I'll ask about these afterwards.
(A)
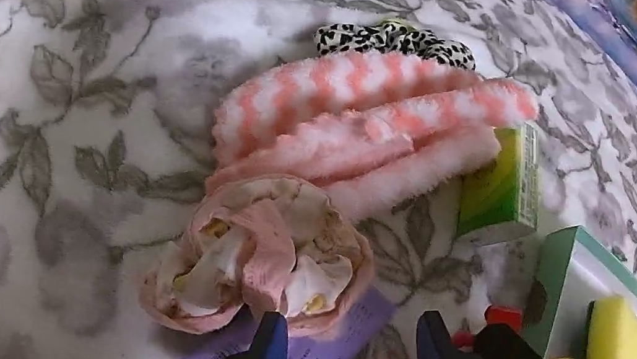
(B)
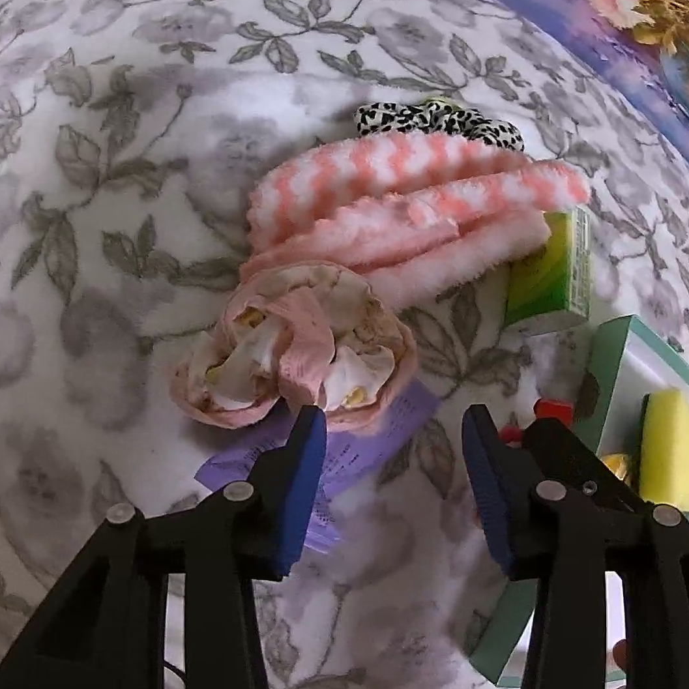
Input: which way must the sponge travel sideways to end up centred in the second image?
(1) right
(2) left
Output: 2
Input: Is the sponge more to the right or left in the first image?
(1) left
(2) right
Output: 2
